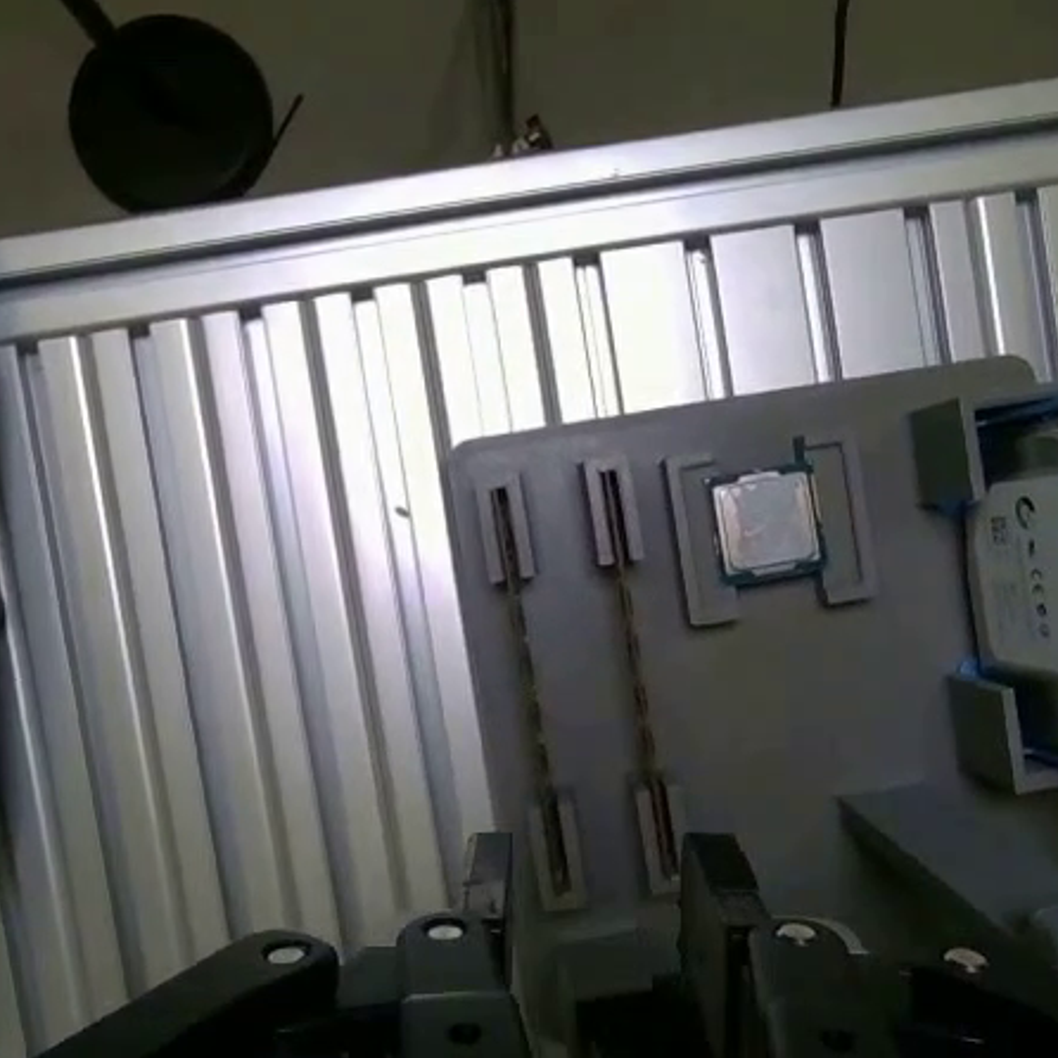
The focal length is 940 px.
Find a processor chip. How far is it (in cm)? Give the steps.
Location: (765, 508)
Edges: (760, 473), (774, 576)
Span in the image = √((774 - 760)² + (576 - 473)²) = 104 px
Physical span ≈ 3.5 cm
Depth = focal length × physical span / span in the image = 940 × 3.5 / 104 = 31.6 cm
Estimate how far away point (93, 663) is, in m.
0.33
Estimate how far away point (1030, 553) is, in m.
0.28
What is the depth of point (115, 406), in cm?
32.9
